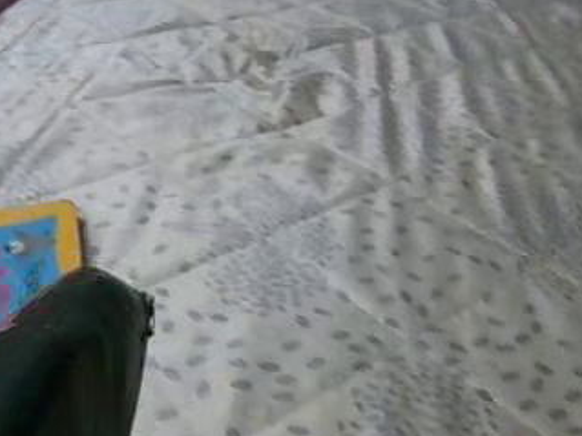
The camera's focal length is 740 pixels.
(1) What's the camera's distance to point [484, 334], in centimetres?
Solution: 32.8 centimetres.
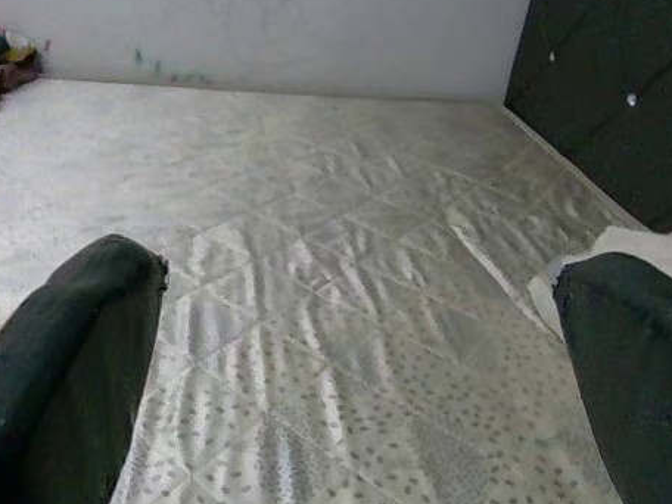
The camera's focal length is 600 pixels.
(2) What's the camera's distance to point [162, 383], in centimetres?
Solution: 58.8 centimetres.
